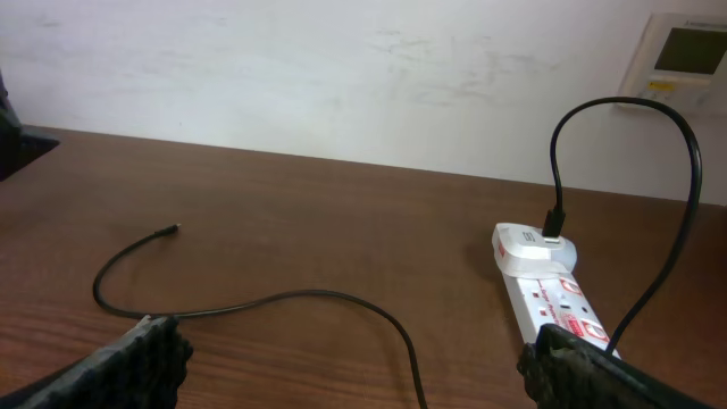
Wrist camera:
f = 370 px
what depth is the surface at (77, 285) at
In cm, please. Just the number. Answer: 33
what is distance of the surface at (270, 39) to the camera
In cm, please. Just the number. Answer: 55
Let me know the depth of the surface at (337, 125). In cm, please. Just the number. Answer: 61
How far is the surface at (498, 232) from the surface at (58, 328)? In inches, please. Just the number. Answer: 16
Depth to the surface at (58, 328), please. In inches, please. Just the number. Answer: 11
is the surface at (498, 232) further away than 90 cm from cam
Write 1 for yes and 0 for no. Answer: 0
